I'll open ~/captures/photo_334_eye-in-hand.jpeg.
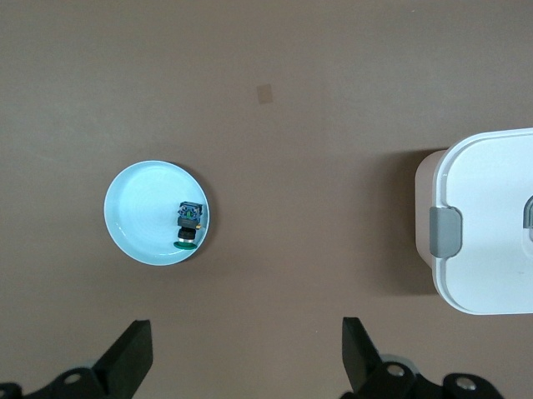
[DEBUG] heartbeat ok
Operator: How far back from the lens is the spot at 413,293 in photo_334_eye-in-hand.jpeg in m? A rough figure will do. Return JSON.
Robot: {"value_m": 0.57}
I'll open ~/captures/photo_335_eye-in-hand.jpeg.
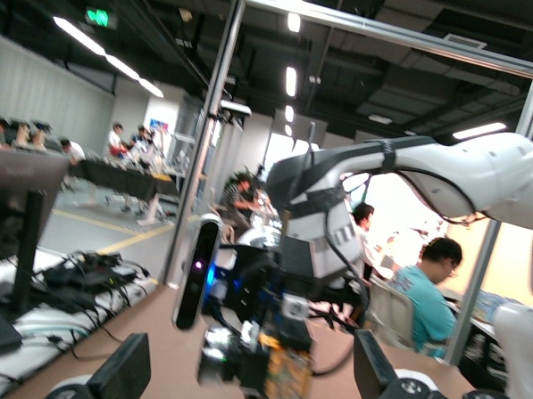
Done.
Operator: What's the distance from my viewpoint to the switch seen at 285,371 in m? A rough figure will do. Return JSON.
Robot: {"value_m": 0.30}
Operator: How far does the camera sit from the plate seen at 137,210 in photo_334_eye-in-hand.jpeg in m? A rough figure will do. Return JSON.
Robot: {"value_m": 0.58}
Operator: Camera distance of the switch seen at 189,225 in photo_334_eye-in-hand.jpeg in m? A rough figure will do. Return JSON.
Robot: {"value_m": 0.54}
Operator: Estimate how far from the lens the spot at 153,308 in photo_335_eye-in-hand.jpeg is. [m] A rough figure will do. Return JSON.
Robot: {"value_m": 1.16}
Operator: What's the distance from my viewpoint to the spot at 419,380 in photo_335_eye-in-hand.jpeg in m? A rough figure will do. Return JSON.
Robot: {"value_m": 0.10}
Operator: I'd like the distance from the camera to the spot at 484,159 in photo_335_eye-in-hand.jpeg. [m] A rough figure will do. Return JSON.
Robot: {"value_m": 0.49}
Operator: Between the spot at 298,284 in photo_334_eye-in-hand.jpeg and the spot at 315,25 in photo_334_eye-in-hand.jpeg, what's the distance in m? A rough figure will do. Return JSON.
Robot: {"value_m": 0.44}
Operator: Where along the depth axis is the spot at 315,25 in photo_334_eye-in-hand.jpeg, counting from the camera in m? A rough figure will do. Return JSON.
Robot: {"value_m": 0.51}
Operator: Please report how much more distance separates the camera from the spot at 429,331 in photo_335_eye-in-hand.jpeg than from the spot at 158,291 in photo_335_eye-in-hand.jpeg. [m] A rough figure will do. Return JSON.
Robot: {"value_m": 0.39}
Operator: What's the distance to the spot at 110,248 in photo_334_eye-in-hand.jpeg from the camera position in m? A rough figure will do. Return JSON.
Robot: {"value_m": 0.59}
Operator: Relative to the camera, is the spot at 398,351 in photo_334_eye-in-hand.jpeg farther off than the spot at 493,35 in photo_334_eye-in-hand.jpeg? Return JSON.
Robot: {"value": true}
